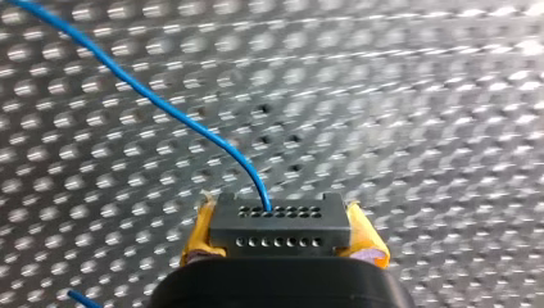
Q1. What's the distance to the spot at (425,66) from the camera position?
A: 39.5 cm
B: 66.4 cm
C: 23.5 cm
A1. C: 23.5 cm

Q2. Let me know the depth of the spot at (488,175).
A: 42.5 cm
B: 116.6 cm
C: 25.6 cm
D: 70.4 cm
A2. C: 25.6 cm

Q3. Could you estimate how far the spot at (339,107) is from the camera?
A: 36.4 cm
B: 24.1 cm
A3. B: 24.1 cm

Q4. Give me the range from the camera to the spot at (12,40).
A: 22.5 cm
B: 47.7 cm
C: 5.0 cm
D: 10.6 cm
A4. A: 22.5 cm

